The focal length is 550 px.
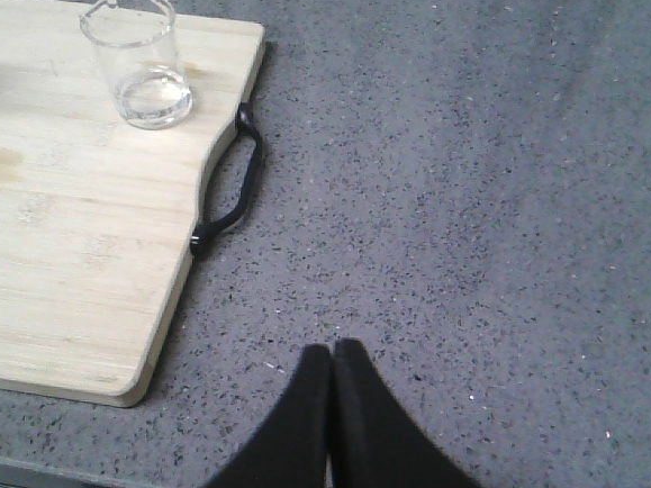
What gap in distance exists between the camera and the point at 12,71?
0.36 meters

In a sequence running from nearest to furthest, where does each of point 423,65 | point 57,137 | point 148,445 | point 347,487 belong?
1. point 347,487
2. point 148,445
3. point 57,137
4. point 423,65

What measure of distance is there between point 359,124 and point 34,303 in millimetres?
215

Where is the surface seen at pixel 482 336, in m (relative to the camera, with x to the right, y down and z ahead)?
(0.078, 0.046, 0.273)

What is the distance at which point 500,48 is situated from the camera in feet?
1.35

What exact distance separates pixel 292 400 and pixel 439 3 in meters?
0.43

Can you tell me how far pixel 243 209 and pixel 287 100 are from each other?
0.10 meters

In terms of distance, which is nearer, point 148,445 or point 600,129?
point 148,445

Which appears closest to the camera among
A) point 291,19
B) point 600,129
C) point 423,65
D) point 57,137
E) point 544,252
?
point 544,252

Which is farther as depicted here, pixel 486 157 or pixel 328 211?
pixel 486 157

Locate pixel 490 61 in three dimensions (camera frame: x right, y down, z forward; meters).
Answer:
(0.122, -0.134, 0.402)

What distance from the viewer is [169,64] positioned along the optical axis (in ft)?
1.01

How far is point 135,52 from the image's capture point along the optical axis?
0.956 ft

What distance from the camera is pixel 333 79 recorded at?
1.271ft

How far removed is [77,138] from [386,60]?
0.712 feet

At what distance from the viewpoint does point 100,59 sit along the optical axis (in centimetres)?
29.7

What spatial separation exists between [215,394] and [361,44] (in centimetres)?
28.0

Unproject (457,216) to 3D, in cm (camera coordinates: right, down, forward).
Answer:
(7.6, -1.6, 31.8)

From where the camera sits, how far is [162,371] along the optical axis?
0.26 meters

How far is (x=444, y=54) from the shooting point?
0.41 m

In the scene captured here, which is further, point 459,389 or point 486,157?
point 486,157

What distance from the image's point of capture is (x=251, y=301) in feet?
0.93

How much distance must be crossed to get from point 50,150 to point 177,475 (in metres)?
0.20
